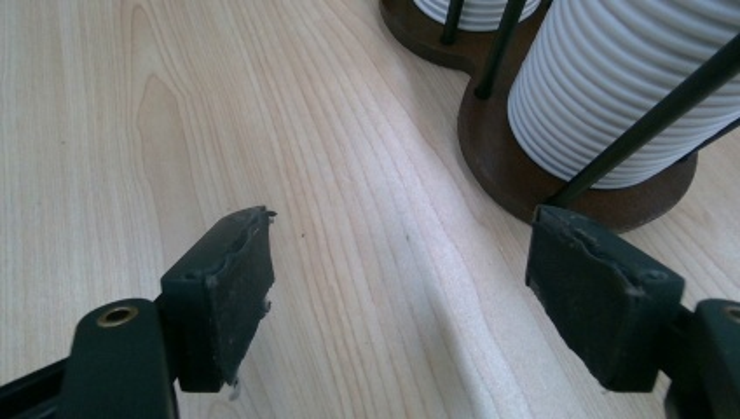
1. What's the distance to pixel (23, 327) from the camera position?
158 mm.
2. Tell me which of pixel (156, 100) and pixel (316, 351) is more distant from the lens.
Pixel (156, 100).
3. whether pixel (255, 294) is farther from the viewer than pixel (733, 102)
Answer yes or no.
No.
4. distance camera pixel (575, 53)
125 mm.
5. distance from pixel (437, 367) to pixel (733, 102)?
130 mm.
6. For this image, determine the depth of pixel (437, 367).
148 mm.
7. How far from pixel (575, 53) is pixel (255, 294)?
124 mm.
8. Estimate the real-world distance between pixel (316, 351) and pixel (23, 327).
124 mm.
